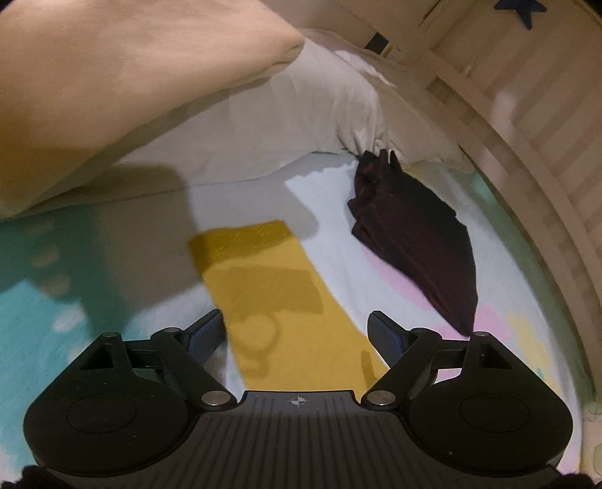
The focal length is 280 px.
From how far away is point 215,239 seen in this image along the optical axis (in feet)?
0.521

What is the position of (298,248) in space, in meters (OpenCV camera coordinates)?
(-0.001, -0.004, 0.189)

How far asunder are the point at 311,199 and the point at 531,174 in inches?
34.84

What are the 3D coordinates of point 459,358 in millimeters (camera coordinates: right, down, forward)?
(56, 36, 83)

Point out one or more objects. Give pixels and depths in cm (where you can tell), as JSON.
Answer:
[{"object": "folded dark maroon striped garment", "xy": [414, 233], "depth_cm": 26.5}, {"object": "large beige pillow", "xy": [112, 82]}, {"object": "pillows", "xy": [301, 112], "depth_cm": 21.2}, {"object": "sleeve", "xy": [271, 301], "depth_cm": 15.1}, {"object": "wooden bed rail", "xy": [527, 158], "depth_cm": 64.1}]

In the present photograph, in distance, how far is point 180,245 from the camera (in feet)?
0.477

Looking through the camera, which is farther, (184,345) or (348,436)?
(184,345)

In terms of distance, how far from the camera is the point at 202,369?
0.073 meters

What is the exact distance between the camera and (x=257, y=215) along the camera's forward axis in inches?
7.39

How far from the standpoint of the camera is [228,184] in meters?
0.192

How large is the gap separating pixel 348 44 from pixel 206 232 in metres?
0.585

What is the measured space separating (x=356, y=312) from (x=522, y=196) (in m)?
0.880

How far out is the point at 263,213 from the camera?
0.193 metres

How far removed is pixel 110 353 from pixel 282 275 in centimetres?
10.7

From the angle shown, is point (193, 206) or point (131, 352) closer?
point (131, 352)

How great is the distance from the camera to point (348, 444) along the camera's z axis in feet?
0.155

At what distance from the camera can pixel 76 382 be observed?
54mm

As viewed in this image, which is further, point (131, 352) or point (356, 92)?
point (356, 92)
